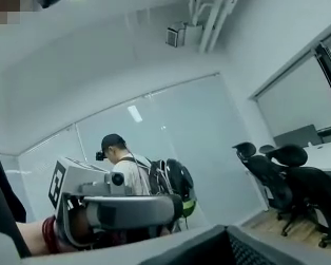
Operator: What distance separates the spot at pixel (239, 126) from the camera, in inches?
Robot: 90.9
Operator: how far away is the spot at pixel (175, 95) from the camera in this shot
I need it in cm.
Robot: 252.6
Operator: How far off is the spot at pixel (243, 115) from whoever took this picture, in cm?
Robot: 232.4
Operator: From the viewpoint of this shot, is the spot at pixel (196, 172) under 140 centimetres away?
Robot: no
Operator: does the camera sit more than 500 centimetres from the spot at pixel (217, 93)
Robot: no
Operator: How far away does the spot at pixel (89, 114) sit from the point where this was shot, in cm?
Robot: 260.2
